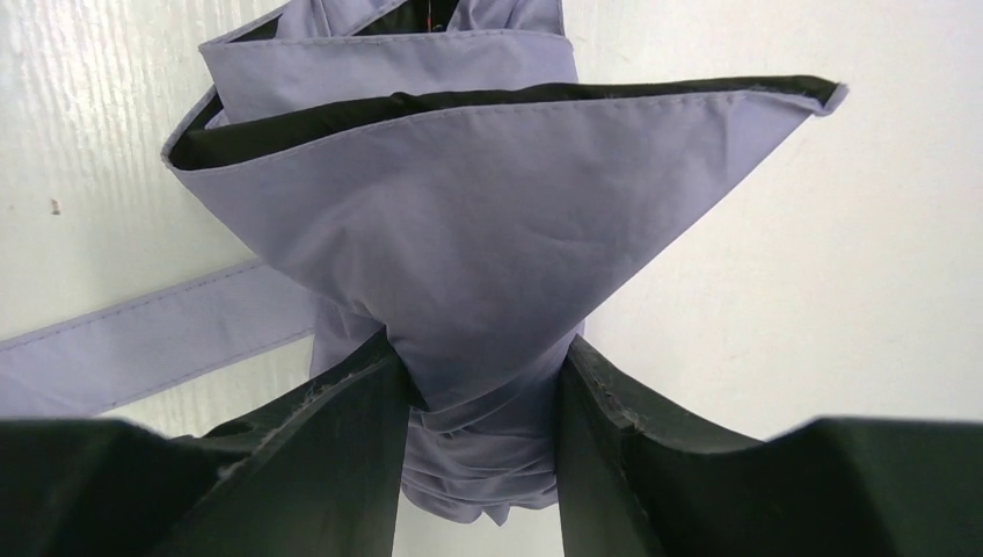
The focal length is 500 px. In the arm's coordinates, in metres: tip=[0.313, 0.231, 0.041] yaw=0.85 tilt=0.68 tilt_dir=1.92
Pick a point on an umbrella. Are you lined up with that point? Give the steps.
Umbrella: pixel (456, 188)
Spot straight below the gripper: (479, 337)
Error right in the image ≈ -0.019 m
Error up in the image ≈ 0.049 m
Image right, in the arm's axes = (cos(yaw), sin(yaw)) = (cos(0.85), sin(0.85)) = (0.660, 0.751)
Image up, in the arm's axes = (-sin(yaw), cos(yaw)) = (-0.751, 0.660)
Move = error right × image right + error up × image up = -0.019 × (0.660, 0.751) + 0.049 × (-0.751, 0.660) = (-0.049, 0.018) m
Target = tip + move = (0.313, 0.231) + (-0.049, 0.018) = (0.264, 0.249) m
Length of the move = √((-0.049)² + 0.018²) = 0.052 m
Lined up (within 0.02 m)? 0.052 ≥ 0.02, so no
